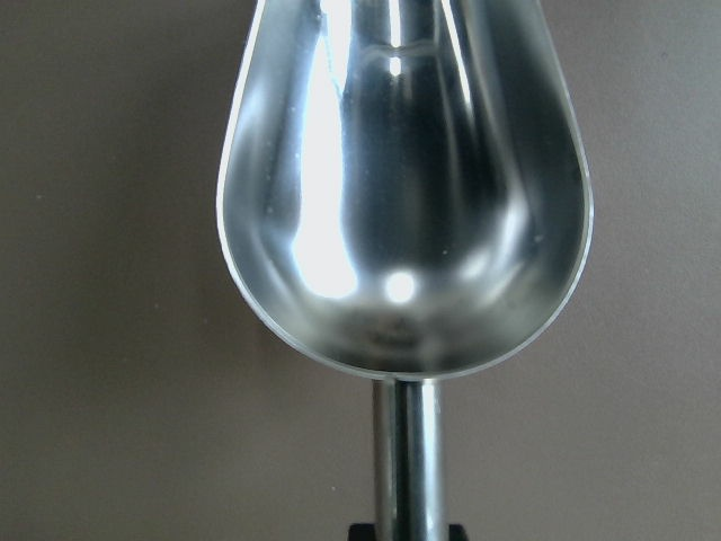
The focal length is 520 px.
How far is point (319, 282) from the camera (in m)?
0.14
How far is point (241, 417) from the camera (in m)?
0.20
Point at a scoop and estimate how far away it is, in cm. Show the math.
Pixel: (407, 207)
Endpoints: (230, 270), (580, 270)
Size in the image = 580 − 230 = 350 px
True size ≈ 9.5 cm
Distance = focal length × true size ÷ size in the image = 520 × 9.5 ÷ 350 = 14.1 cm
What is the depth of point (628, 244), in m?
0.20
